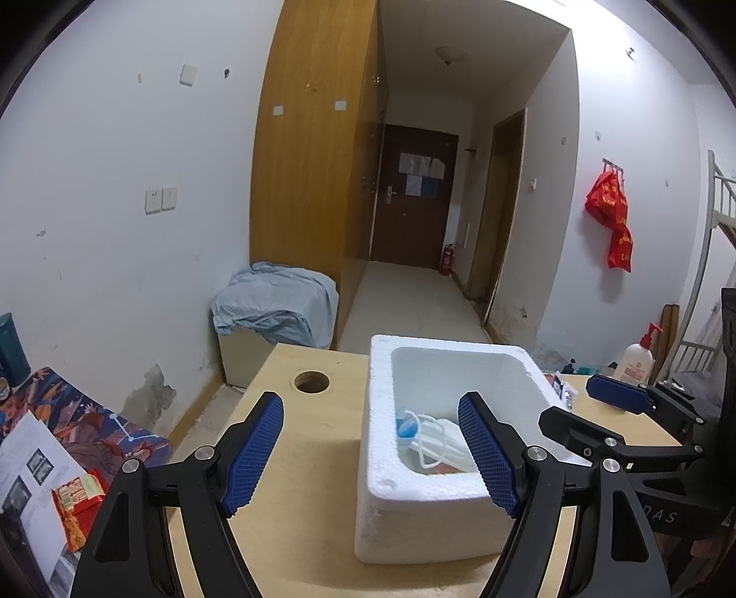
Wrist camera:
Compute the depth of the spot at (442,252) in camera coordinates. Use feet. A rough figure will do. Format: JSON

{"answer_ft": 13}

Compute the depth of the spot at (400,294) in camera coordinates. Use feet. A rough figure will do. Format: JSON

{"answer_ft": 10}

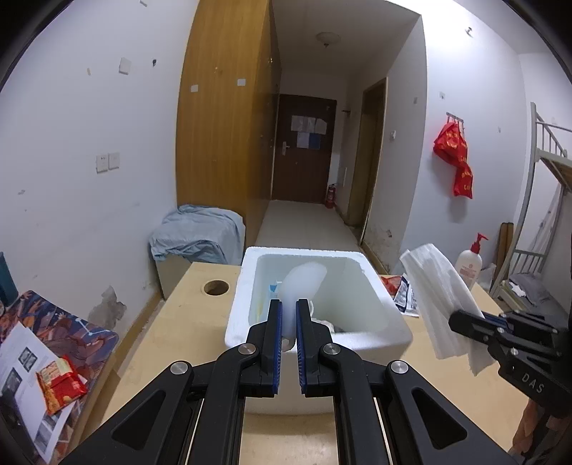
Compute the depth of the spot at (334,314) in camera coordinates. Use feet. A rough figure will do. Format: JSON

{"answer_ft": 1}

Compute the depth of the spot at (356,74) in camera coordinates. Use feet. A rough figure will do. Format: JSON

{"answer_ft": 8}

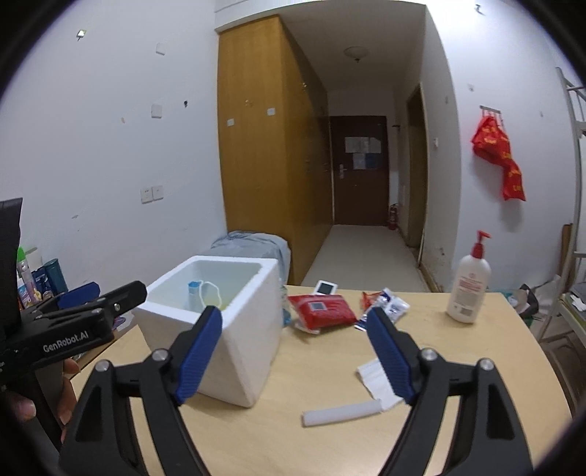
Compute the depth of the spot at (399,230) in camera coordinates. Use feet. A rough figure will do. Format: JSON

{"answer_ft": 12}

Compute the depth of the spot at (123,197) in camera coordinates. Use feet. A rough figure will do. Format: JSON

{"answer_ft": 3}

